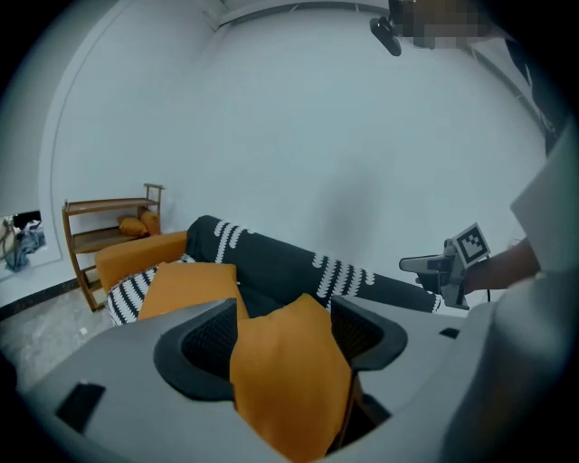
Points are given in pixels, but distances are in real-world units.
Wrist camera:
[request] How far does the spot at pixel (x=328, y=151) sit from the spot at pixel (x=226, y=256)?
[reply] 0.732 m
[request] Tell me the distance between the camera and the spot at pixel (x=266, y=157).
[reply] 0.644 m
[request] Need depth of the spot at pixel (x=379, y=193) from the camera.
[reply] 0.523 m
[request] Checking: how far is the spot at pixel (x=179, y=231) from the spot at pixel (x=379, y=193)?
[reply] 1.077 m
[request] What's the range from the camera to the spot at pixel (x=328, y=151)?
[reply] 0.556 m
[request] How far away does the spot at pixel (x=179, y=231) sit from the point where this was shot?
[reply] 0.699 m
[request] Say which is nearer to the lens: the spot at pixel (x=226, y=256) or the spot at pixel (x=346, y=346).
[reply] the spot at pixel (x=346, y=346)
